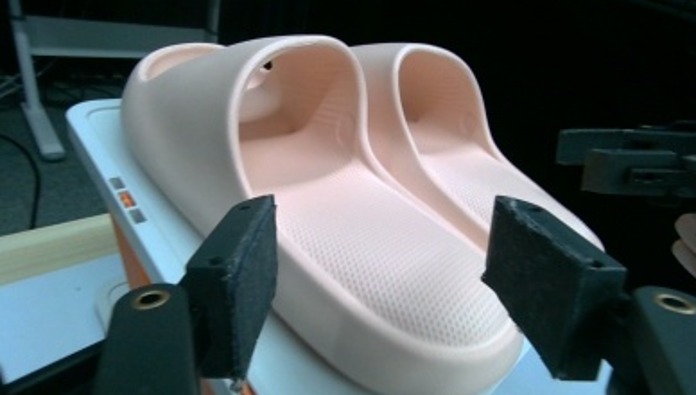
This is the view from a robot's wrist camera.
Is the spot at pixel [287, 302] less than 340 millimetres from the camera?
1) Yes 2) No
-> 1
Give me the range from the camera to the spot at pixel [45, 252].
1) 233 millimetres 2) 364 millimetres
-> 2
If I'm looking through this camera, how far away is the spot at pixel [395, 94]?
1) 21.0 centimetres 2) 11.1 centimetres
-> 1
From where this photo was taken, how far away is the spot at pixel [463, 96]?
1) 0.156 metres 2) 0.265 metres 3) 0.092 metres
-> 2
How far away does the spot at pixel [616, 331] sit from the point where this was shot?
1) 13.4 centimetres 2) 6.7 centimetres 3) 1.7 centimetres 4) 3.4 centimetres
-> 2
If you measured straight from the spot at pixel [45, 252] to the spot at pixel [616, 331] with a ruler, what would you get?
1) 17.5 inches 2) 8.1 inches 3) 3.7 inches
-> 1
